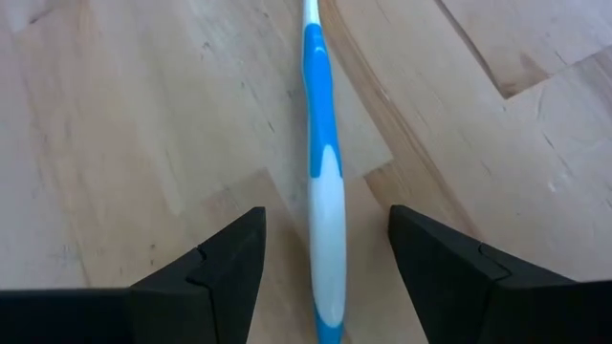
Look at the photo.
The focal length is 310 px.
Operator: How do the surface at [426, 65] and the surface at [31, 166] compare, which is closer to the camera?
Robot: the surface at [426, 65]
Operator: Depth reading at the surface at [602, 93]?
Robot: 10.1 cm
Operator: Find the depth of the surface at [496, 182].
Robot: 10.3 cm
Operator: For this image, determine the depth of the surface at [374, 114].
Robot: 11.4 cm
